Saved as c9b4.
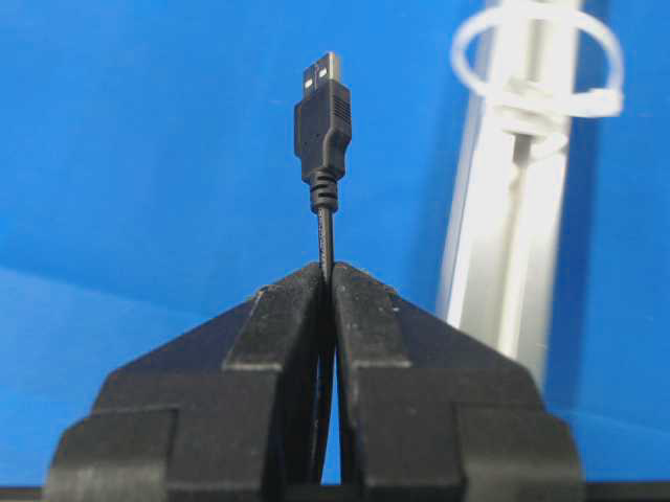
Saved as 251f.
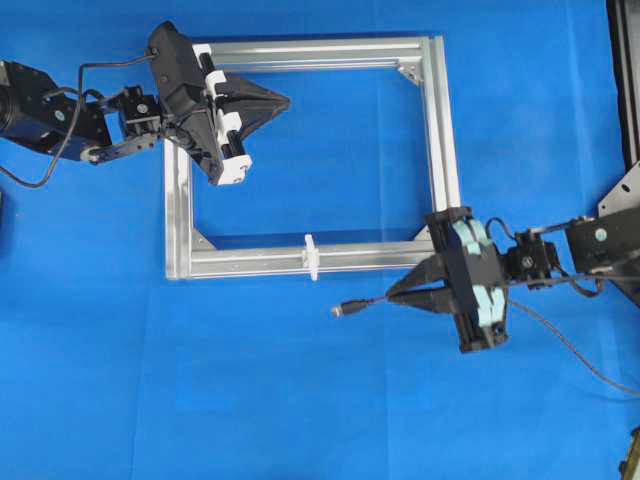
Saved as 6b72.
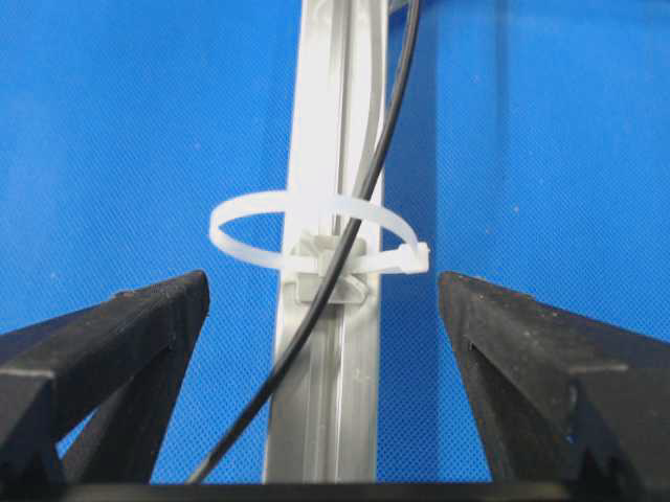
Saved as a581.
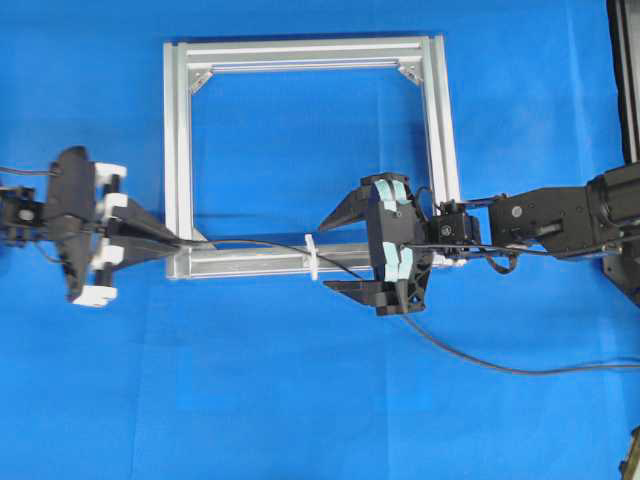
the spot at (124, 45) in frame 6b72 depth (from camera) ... 25.1 centimeters.
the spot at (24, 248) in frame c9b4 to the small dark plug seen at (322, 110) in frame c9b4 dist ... 12.2 centimeters.
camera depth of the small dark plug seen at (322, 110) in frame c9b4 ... 16.8 centimeters.
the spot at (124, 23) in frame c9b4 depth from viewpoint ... 26.4 centimeters.
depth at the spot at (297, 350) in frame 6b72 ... 18.6 centimeters.
